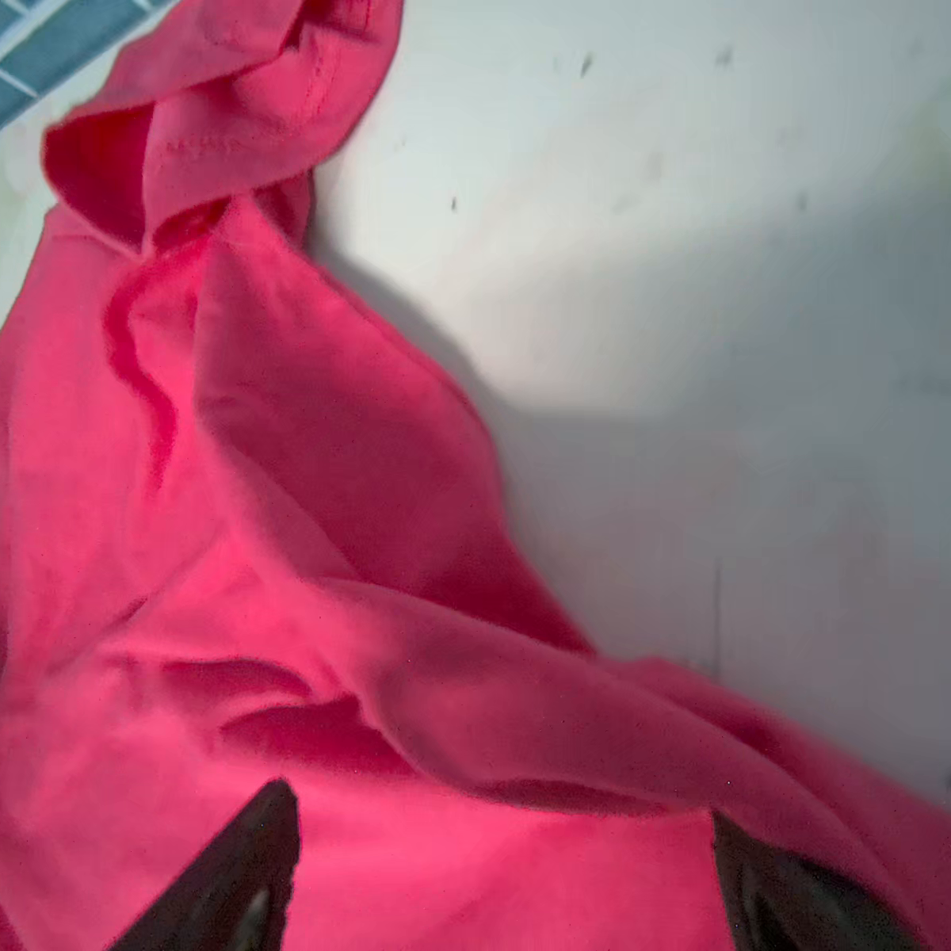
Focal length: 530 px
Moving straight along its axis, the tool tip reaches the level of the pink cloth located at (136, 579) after 10.1 cm.
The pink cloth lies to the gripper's left.
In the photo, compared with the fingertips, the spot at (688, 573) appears higher.
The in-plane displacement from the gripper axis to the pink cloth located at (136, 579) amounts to 13.0 cm to the left and 2.7 cm down.
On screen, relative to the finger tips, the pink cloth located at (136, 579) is higher.
